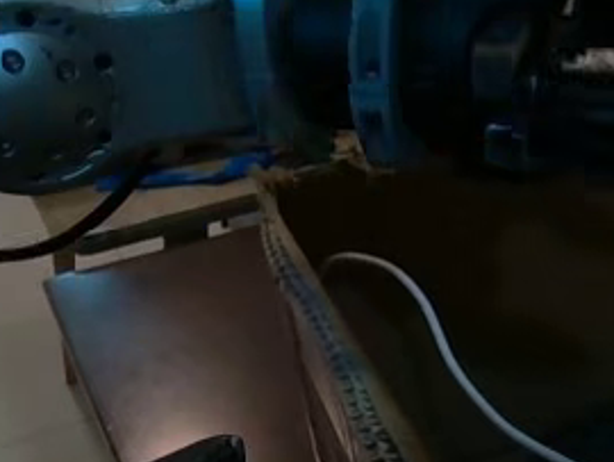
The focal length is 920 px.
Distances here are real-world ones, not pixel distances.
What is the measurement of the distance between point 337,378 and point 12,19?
11.5cm

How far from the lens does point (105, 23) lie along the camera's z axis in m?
0.236

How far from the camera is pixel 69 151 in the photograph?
0.244 meters

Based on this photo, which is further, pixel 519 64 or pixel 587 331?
pixel 587 331

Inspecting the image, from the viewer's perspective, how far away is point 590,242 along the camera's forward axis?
0.394m

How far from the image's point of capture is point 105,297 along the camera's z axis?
0.759 m

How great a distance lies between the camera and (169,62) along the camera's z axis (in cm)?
24.1

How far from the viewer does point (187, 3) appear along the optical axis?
237 mm

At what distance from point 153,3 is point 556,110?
10.6 cm

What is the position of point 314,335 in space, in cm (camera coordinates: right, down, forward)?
(0.2, 2.5, 22.3)

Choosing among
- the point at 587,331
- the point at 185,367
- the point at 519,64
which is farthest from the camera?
the point at 185,367

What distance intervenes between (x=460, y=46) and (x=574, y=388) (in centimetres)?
26.0

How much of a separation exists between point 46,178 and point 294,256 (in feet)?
0.218

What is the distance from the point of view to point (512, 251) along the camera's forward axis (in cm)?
38.3

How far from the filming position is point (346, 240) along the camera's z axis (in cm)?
36.0

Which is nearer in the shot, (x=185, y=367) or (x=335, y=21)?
(x=335, y=21)

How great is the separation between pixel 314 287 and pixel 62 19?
87mm

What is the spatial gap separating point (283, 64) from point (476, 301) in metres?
0.179

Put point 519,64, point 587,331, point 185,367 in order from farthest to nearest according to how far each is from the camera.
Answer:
point 185,367 > point 587,331 > point 519,64

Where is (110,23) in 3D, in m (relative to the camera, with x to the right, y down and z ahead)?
(-0.046, -0.049, 0.236)

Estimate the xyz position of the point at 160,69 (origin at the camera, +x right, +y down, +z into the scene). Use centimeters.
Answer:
(-3.5, -3.9, 24.1)

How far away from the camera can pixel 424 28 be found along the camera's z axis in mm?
204
